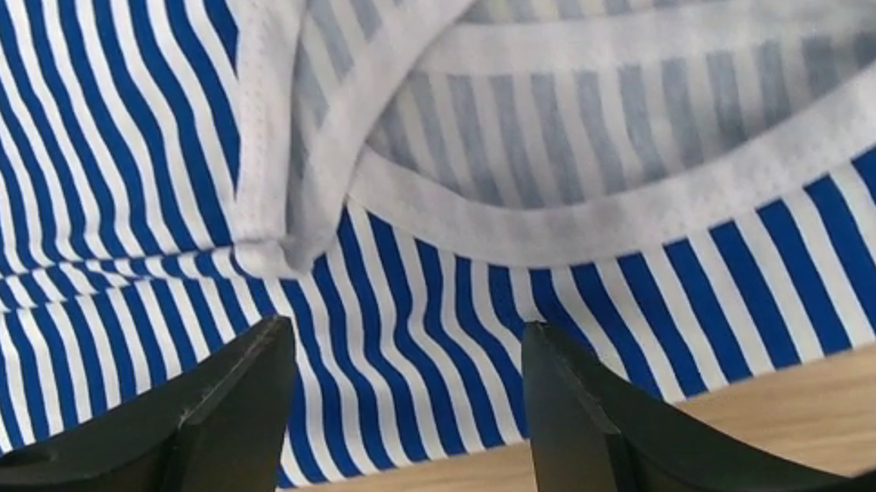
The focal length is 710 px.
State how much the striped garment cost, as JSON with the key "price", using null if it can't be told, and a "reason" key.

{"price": null, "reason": "The photo doesn't show what the garment cost."}

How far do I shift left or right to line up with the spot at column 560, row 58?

35 mm to the right

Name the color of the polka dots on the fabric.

It has stripes, not polka dots.

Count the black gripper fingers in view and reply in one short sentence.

There are two black gripper fingers in view.

